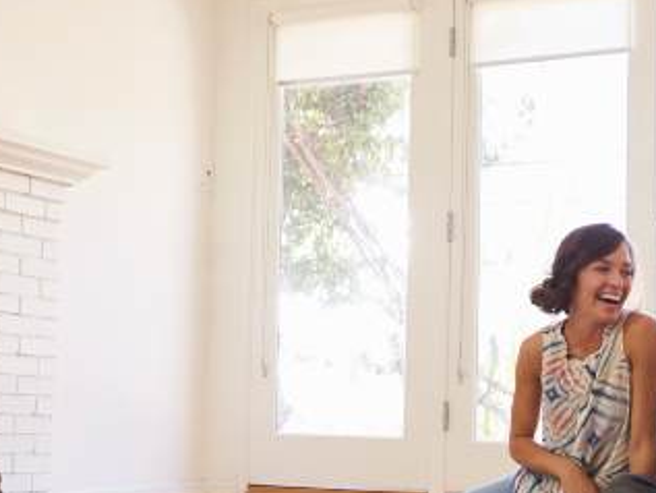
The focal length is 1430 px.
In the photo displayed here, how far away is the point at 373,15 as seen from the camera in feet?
20.8

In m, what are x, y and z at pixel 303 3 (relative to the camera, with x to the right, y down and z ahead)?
(-0.11, -1.10, 6.48)

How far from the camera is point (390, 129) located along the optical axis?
630cm

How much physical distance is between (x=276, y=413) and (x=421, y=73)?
5.36ft

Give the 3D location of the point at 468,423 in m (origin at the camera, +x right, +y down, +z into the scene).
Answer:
(0.59, 0.74, 5.92)

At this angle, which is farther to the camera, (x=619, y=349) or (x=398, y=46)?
(x=398, y=46)

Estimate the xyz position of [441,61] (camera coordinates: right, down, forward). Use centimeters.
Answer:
(49, -80, 616)

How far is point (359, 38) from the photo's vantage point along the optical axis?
6.37 metres

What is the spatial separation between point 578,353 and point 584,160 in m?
2.60

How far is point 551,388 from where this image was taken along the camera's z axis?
3.41m

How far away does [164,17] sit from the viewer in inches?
249

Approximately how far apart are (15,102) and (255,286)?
60.6 inches

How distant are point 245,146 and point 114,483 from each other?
1668 millimetres

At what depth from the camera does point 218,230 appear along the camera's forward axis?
6571mm

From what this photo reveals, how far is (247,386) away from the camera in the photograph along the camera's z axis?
21.0ft

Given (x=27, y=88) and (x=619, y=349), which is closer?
(x=619, y=349)

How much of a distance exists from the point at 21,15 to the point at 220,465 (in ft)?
7.24

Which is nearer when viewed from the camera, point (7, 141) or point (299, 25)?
point (7, 141)

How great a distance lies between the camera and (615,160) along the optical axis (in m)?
5.82

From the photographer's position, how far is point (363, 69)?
6.34 m

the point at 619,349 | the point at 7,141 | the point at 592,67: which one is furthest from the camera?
the point at 592,67

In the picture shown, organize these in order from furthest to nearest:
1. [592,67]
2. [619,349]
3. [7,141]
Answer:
[592,67] > [7,141] > [619,349]

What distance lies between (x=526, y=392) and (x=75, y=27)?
9.70ft
